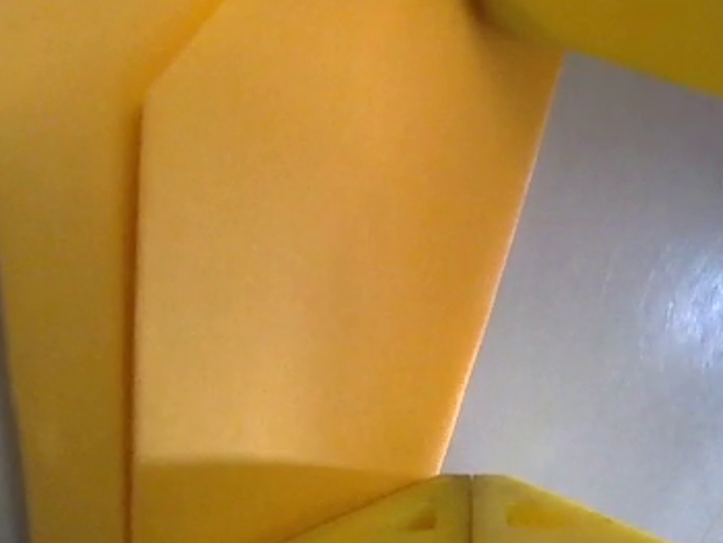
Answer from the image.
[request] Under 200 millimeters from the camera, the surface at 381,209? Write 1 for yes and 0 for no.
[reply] 1
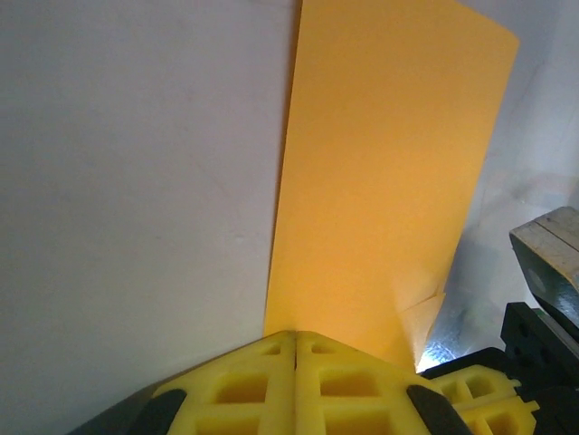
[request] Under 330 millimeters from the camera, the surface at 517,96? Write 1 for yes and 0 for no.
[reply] 1
